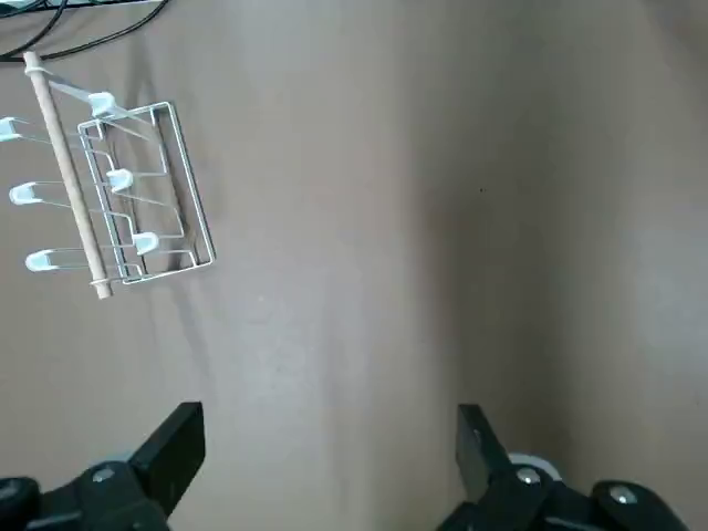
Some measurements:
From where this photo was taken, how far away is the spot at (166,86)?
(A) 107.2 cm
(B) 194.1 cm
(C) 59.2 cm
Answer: C
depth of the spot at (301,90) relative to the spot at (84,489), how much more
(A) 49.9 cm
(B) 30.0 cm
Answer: A
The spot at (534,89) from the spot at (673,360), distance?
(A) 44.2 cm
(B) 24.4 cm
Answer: A
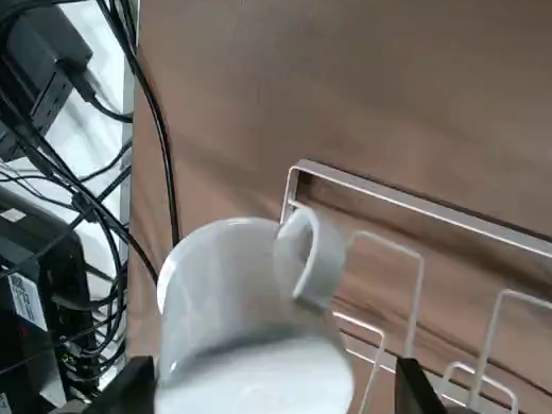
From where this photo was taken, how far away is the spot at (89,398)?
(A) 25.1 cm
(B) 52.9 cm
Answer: B
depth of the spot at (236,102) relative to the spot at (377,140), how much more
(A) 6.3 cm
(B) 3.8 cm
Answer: B
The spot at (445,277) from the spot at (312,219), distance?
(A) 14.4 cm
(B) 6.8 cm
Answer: A
